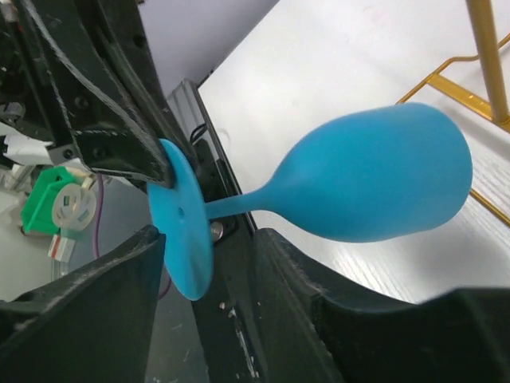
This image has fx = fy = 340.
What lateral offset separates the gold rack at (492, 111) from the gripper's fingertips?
right 218 mm
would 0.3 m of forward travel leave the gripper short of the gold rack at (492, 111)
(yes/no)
no
